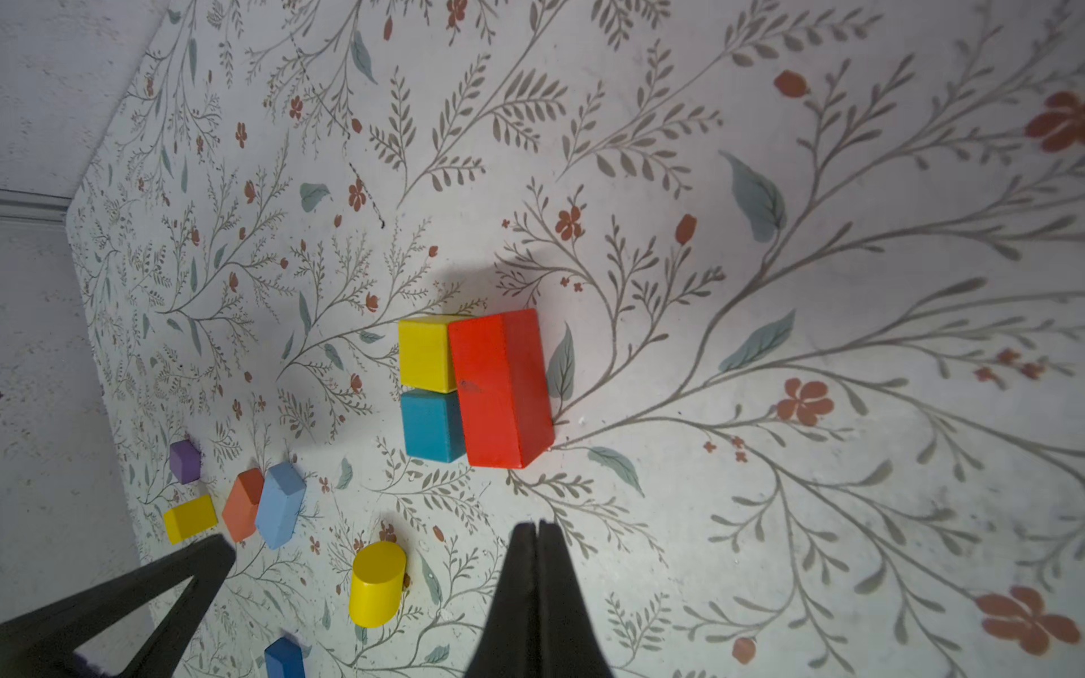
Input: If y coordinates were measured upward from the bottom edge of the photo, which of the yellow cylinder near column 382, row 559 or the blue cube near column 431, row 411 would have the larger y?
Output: the blue cube
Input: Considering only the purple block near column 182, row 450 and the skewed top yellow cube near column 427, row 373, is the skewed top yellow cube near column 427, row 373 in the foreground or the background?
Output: the foreground
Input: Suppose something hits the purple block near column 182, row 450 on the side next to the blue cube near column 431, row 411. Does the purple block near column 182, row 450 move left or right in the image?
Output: left
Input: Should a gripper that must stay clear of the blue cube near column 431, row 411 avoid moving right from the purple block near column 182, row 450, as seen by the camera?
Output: yes
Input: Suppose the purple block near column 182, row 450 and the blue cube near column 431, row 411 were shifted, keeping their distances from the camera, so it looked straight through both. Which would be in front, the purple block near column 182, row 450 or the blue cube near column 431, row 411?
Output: the blue cube
